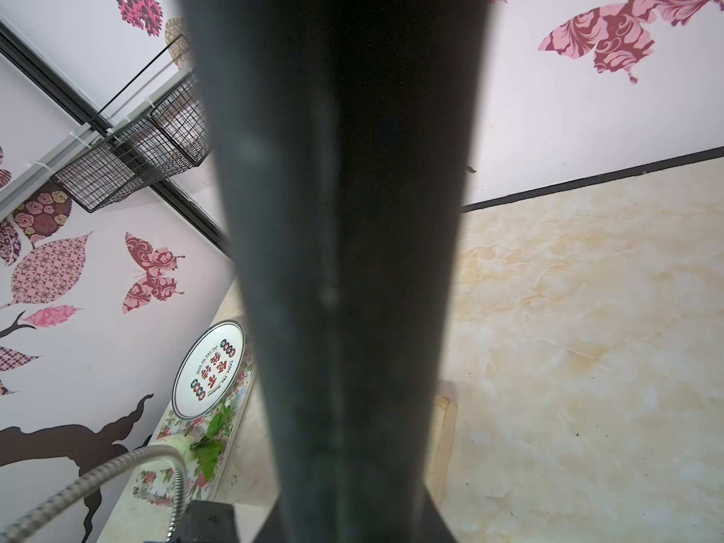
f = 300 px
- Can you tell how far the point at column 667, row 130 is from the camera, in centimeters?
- about 46.2 cm
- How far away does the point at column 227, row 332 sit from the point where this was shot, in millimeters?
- about 699 mm
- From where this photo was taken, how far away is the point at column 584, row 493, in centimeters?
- about 30.7 cm
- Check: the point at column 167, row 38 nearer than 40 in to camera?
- yes
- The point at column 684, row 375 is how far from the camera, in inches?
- about 12.6 in
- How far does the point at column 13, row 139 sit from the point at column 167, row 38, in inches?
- about 13.6 in
